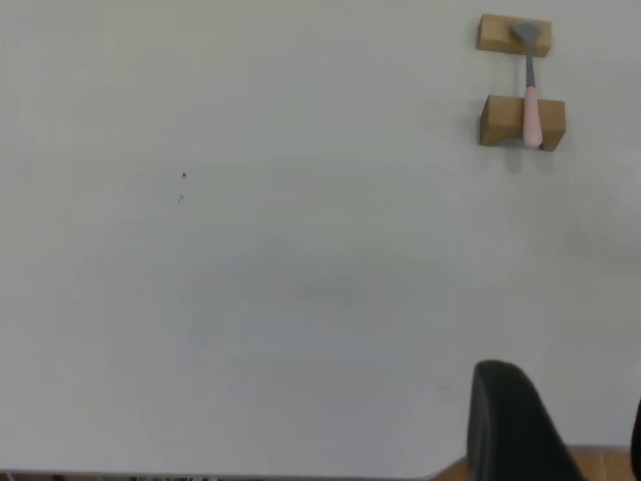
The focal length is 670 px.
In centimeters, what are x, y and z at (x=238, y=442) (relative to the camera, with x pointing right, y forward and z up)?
(-5.4, 44.9, -13.5)

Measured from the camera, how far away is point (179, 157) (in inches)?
21.93

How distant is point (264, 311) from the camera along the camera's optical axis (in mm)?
493

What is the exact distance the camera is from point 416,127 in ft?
1.88

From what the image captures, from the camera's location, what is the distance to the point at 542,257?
516mm

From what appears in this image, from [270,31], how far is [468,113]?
195mm

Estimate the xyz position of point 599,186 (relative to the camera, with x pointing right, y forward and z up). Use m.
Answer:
(0.224, 0.547, 0.043)

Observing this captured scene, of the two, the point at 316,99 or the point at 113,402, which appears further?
the point at 316,99

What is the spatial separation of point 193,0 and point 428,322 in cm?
37.7

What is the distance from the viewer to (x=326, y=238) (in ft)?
1.71

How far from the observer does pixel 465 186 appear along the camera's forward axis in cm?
54.6

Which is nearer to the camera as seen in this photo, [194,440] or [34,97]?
[194,440]

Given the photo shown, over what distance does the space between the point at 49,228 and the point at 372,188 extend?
0.830 ft

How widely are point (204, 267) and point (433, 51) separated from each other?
0.943ft

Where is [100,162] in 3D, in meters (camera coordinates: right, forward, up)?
(-0.178, 0.553, 0.063)

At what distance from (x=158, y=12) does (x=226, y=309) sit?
1.004 feet

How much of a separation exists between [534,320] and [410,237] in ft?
0.36

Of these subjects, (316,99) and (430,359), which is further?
(316,99)

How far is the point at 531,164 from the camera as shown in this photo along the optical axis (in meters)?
0.56

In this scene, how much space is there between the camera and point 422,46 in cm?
61.6

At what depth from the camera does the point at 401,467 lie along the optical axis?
1.452ft
